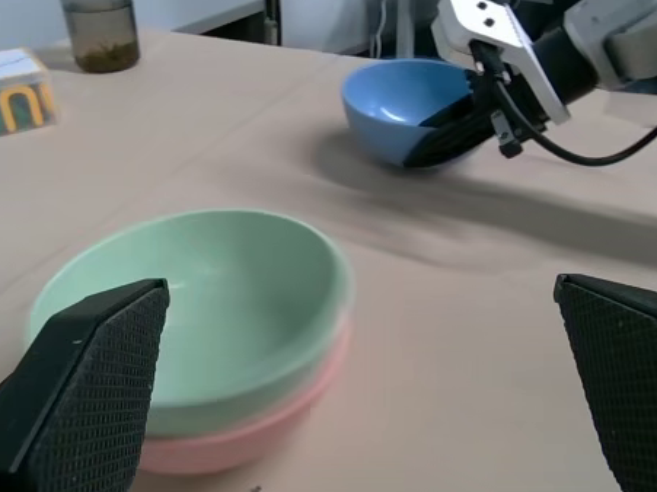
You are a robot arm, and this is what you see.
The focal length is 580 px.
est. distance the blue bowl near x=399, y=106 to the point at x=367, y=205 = 128 millimeters
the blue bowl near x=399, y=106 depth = 515 millimeters
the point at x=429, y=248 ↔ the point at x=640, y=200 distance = 176 millimeters
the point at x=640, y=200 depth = 434 millimeters
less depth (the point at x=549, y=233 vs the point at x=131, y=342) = the point at x=131, y=342
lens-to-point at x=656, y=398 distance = 75 millimeters
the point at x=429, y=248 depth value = 388 millimeters
